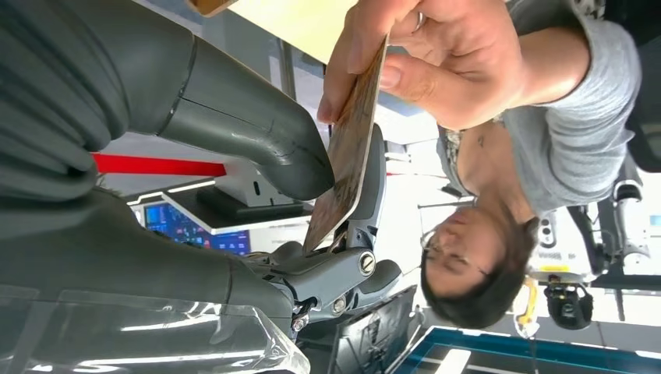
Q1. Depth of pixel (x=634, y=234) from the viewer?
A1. ~1.34m

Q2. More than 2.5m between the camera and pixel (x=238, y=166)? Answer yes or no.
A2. No

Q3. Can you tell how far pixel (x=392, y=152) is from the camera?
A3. ~5.68m

